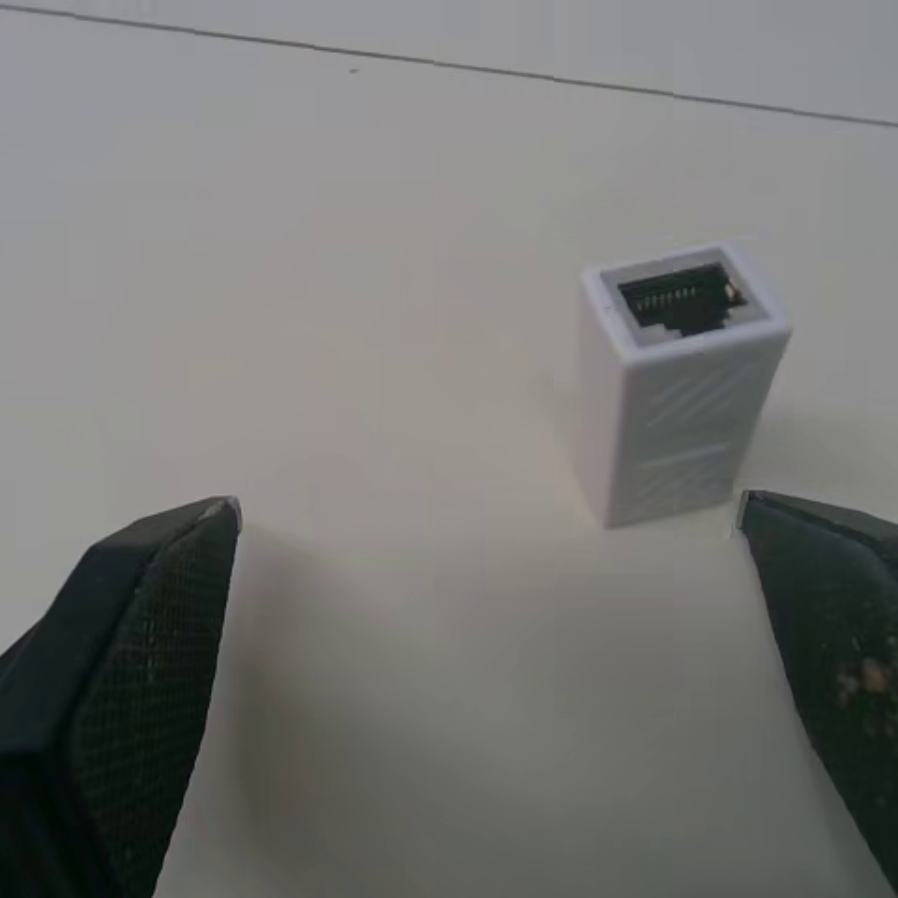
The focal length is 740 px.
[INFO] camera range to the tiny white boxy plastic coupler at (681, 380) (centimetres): 8.6
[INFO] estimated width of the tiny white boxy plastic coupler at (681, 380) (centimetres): 2.3
